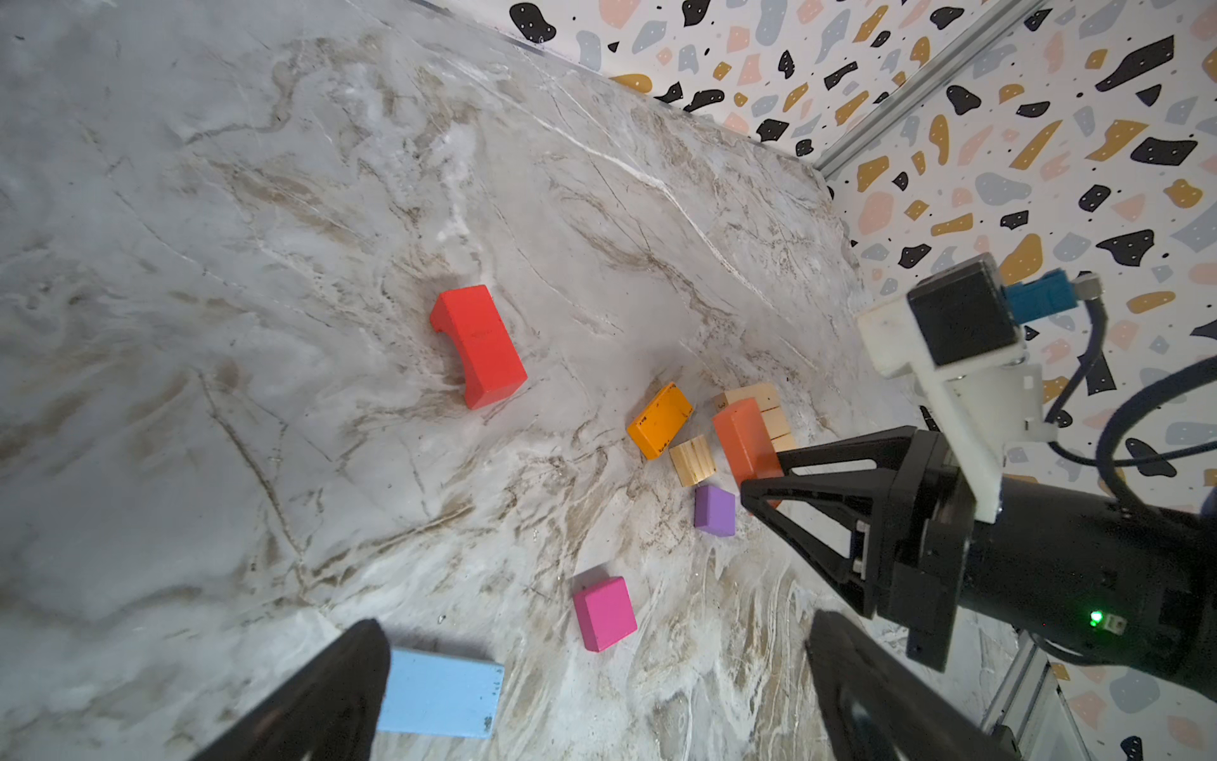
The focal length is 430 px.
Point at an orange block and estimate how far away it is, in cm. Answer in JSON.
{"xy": [745, 442], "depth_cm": 25.2}
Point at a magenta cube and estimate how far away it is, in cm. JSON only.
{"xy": [602, 604], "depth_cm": 25.4}
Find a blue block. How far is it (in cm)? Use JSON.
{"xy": [441, 690], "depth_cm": 19.8}
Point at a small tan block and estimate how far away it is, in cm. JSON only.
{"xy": [691, 455], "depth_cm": 33.1}
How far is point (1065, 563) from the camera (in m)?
0.159
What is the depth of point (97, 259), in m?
0.192
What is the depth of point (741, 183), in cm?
55.1
